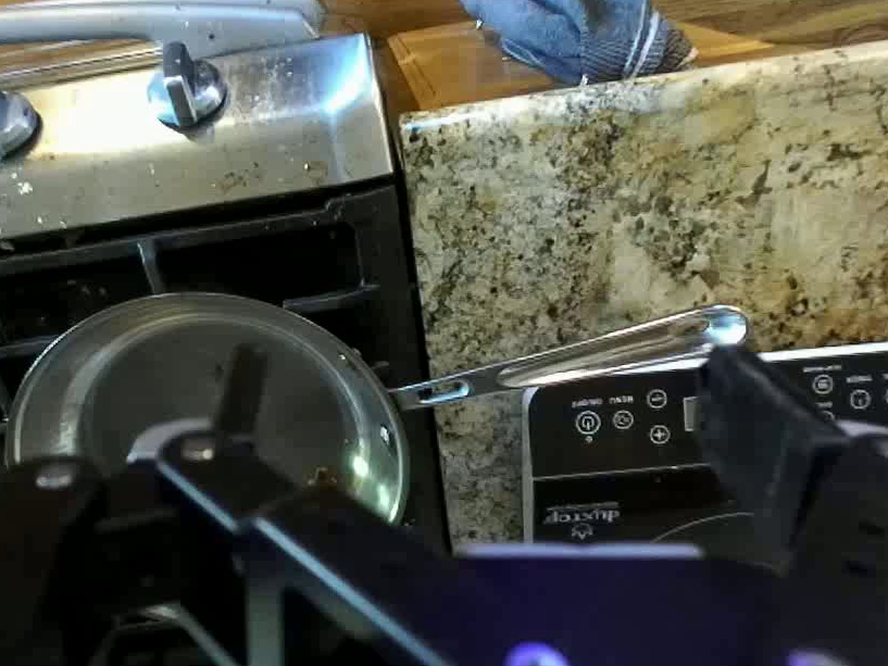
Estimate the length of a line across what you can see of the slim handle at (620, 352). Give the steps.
Physical span ≈ 20.4 cm
Endpoints: (407, 409), (746, 319)
Apparent span = sqrt((746 - 407)^2 + (409 - 319)^2) = 351 px
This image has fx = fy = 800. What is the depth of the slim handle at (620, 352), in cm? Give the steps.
Depth = focal length * physical span / apparent span = 800 * 20.4 / 351 = 46.5 cm
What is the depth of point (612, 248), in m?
0.55
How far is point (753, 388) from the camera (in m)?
0.14
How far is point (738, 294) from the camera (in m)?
0.56
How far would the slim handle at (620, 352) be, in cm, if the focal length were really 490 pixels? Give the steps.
Depth = focal length * physical span / apparent span = 490 * 20.4 / 351 = 28.5 cm
